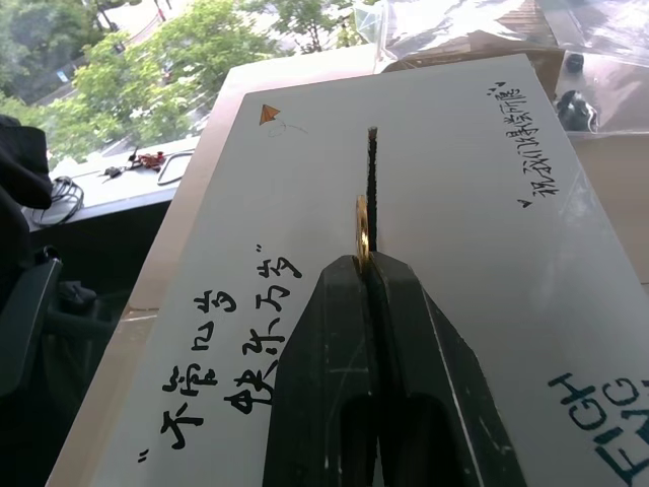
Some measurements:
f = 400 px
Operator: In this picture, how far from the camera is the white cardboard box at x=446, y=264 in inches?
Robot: 4.0 inches
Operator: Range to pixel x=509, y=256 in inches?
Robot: 3.9 inches
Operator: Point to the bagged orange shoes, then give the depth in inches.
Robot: The camera can't see the bagged orange shoes from here.
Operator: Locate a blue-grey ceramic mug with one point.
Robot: This image doesn't seem to have a blue-grey ceramic mug in it.
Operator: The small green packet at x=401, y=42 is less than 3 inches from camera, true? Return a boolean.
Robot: No small green packet in view, so I can't say.
